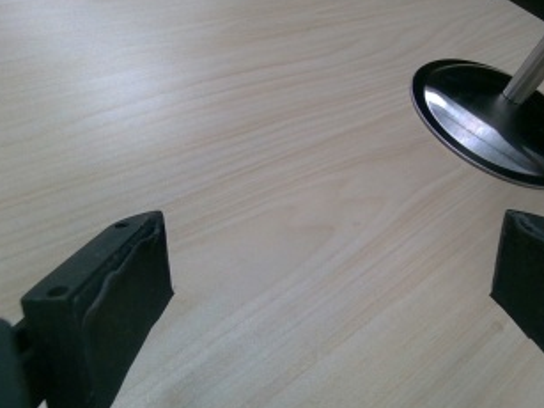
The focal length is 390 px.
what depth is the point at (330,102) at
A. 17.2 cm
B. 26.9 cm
B
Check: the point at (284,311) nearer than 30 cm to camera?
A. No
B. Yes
B
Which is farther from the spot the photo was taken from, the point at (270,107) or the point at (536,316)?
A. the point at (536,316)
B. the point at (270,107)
B
